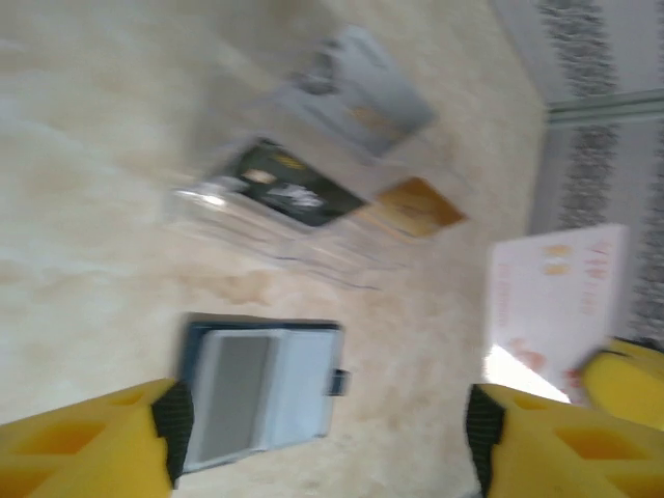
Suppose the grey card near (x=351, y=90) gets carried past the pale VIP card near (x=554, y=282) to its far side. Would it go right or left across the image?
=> right
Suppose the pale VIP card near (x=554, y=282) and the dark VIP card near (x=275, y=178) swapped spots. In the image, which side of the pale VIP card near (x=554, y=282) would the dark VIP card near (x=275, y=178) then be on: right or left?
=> right
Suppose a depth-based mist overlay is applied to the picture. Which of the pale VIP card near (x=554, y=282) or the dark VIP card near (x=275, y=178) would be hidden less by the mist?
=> the pale VIP card
